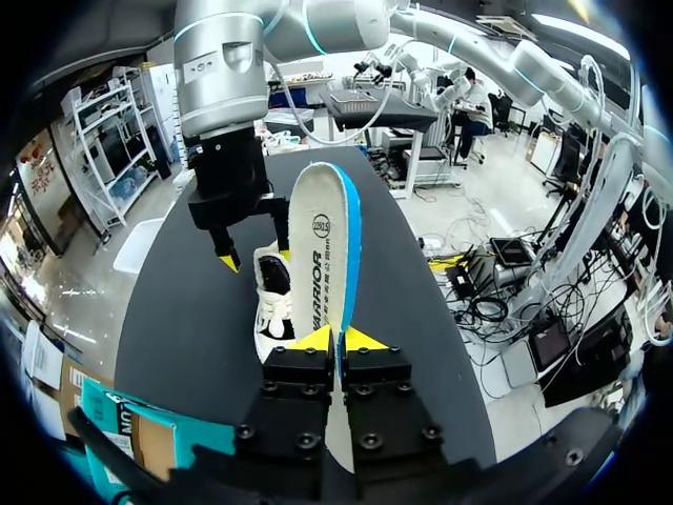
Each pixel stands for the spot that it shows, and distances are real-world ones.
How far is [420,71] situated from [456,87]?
458 mm

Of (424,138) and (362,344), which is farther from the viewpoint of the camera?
(424,138)

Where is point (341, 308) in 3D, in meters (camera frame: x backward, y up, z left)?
(-0.113, -0.032, -0.001)

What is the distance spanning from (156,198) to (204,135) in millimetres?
3310

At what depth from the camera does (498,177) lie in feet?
7.187

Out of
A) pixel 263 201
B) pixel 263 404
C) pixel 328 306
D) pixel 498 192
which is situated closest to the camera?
pixel 263 404

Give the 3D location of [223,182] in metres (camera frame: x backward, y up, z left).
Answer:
(-0.199, 0.067, 0.118)

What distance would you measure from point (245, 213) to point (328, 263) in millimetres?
128

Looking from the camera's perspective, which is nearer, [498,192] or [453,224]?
[453,224]

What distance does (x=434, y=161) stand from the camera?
5.494ft

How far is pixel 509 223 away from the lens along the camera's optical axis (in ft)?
5.313

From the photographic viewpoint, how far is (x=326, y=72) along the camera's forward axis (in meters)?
3.319

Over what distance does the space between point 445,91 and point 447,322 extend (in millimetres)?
1894

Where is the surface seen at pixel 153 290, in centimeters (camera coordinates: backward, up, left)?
(-38.0, -10.1, 43.6)

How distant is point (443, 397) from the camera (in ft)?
0.799

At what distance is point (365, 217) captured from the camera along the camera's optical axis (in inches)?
19.74

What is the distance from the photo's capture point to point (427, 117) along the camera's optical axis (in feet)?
3.932

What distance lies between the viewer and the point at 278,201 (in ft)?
0.829

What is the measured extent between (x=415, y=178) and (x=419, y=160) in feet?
0.546

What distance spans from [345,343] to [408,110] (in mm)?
1561

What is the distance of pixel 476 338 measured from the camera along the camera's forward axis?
89.2 centimetres

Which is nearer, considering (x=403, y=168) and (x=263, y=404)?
(x=263, y=404)

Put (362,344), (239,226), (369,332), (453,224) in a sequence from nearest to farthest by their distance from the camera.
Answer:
(362,344) < (369,332) < (239,226) < (453,224)
